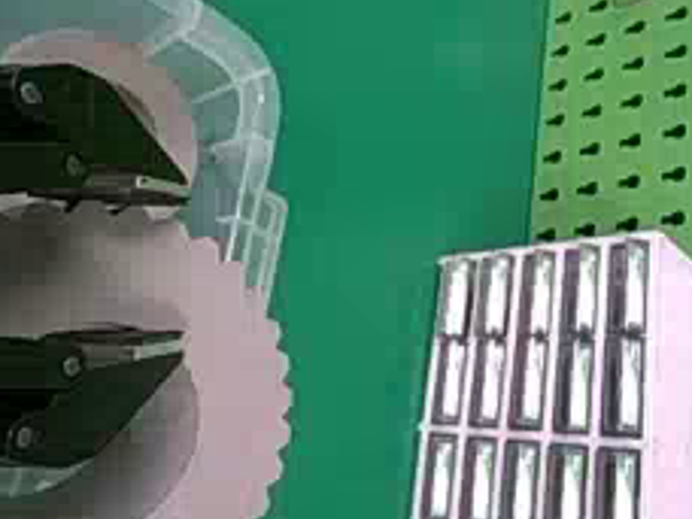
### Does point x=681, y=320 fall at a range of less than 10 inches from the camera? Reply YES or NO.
NO

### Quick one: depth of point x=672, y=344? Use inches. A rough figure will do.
It's roughly 19 inches from the lens.

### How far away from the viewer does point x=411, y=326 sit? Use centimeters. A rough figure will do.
60 centimeters from the camera.

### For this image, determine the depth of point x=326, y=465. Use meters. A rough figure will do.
0.52 meters, roughly.

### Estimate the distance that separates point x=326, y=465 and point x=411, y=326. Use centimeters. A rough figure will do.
Estimated: 15 centimeters.

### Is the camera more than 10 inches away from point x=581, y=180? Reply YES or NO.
YES

